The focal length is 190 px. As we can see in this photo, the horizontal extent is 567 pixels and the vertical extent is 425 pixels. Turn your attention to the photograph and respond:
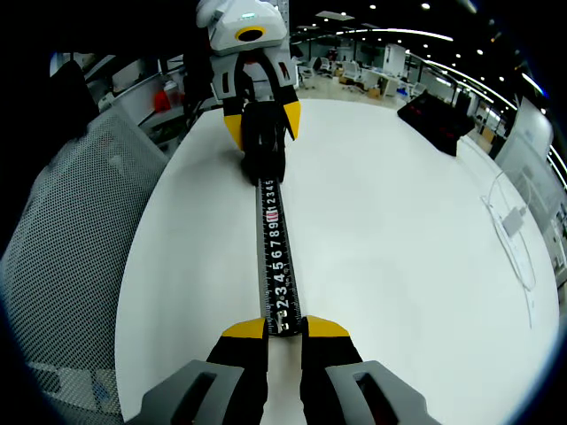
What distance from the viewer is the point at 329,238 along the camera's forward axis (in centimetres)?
16.6

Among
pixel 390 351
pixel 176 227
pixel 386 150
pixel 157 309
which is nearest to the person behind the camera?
pixel 390 351

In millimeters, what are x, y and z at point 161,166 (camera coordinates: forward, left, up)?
(276, 223, 105)

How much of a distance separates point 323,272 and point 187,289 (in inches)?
4.58

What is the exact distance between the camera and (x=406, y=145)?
0.275 meters

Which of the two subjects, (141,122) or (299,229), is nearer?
(299,229)

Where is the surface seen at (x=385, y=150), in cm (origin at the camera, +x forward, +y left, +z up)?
(25.9, -16.6, 12.3)

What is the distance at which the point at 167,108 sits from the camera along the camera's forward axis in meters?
0.871

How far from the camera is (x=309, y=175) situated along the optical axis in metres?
0.218

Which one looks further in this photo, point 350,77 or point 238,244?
point 350,77

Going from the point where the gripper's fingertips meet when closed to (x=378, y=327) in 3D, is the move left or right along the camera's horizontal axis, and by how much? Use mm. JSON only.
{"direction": "right", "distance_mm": 69}

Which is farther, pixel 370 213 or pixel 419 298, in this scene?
pixel 370 213

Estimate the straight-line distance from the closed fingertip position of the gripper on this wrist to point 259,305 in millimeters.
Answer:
24

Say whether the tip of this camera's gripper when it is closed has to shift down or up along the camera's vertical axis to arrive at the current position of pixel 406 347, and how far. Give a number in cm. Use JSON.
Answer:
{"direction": "down", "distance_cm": 3.6}

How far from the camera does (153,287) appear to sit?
5.37 inches

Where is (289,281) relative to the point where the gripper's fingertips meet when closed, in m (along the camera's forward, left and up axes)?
(0.008, 0.001, 0.020)

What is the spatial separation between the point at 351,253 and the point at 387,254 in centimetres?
3.7

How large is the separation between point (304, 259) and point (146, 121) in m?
1.310

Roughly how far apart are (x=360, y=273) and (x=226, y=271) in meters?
0.112

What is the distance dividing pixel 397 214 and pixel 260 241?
0.488 ft

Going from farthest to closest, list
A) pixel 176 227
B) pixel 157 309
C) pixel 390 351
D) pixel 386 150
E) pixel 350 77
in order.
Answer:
pixel 350 77 → pixel 386 150 → pixel 176 227 → pixel 157 309 → pixel 390 351

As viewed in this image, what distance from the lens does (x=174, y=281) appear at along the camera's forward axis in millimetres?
142

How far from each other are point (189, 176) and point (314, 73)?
5.145 metres

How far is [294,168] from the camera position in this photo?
8.89 inches

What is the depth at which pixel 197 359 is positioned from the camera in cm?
10.3

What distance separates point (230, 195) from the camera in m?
0.202

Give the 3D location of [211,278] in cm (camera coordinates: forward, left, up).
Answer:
(14.4, 6.2, -4.5)
